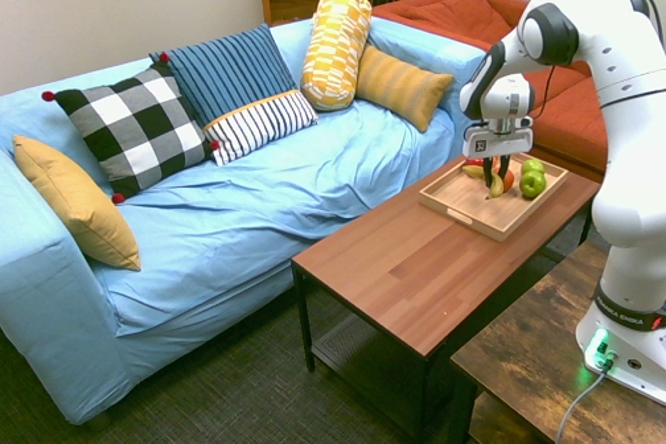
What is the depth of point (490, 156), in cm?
142.7
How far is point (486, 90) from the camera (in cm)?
117.9
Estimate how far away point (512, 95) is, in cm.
124.2
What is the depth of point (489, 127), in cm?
138.1
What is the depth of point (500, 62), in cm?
109.7
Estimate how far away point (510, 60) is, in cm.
108.4
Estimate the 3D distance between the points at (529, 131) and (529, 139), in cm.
2.6
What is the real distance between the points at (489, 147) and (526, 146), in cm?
11.6
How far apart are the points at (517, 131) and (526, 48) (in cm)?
38.1
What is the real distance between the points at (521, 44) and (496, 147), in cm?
39.8
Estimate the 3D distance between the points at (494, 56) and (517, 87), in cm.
16.3
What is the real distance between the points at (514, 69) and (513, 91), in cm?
15.0
